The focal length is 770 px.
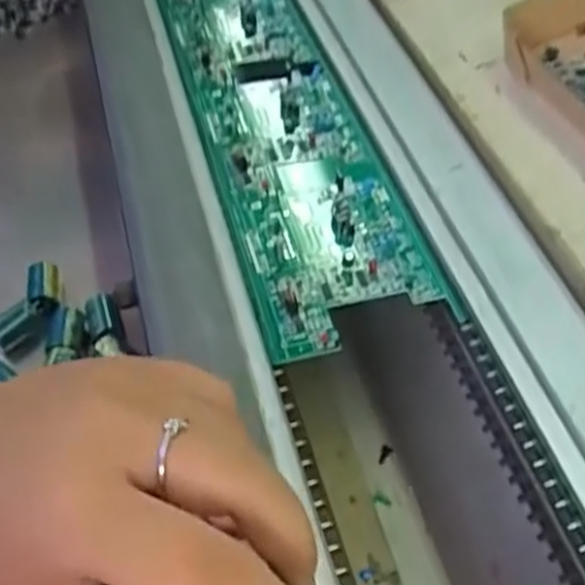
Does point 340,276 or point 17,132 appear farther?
point 17,132

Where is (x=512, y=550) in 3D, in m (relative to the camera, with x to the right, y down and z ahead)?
(0.116, 0.136, 0.405)

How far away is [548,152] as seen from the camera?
45.4cm

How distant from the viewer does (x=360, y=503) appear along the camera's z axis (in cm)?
42.5

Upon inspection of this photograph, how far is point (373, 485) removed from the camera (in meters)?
0.429

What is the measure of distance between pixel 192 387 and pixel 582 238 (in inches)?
10.90

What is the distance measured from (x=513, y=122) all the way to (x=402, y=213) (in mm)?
111

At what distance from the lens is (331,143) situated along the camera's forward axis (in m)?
0.471

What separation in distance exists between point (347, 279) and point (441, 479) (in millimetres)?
133

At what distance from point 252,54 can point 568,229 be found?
0.854 ft

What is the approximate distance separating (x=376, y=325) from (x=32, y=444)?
0.295 metres

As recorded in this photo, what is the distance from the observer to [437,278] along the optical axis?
1.283ft

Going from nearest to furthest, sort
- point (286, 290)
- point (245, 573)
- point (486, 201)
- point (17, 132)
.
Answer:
point (245, 573) < point (286, 290) < point (486, 201) < point (17, 132)

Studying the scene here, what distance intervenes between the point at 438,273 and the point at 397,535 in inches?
5.65

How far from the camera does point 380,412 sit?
1.504 ft

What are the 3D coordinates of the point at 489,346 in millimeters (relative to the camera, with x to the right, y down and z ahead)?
(92, 25, 359)

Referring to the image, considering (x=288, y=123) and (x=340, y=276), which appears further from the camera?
(x=288, y=123)

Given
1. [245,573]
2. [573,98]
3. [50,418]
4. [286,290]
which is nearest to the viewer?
[245,573]

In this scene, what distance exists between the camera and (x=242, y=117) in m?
0.488

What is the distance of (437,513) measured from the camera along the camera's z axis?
42.4cm

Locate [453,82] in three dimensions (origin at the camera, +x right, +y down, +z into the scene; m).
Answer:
(0.108, -0.140, 0.511)

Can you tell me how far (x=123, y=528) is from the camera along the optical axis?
173mm
